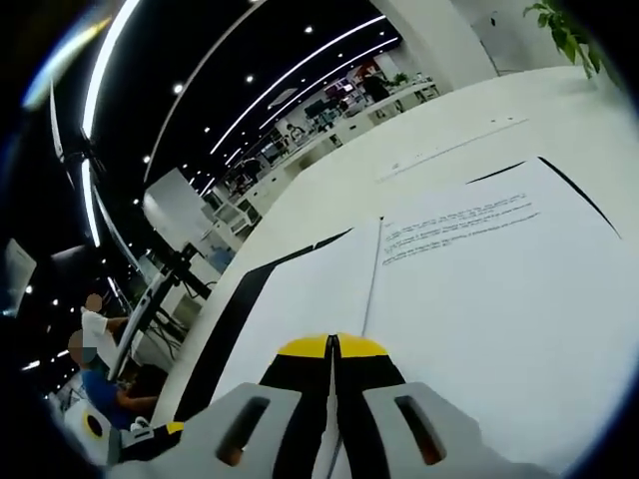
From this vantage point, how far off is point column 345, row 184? Roughly 40.7 centimetres
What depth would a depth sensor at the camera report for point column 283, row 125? Roughly 507.1 centimetres
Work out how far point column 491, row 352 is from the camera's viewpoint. Roughly 6.6 centimetres
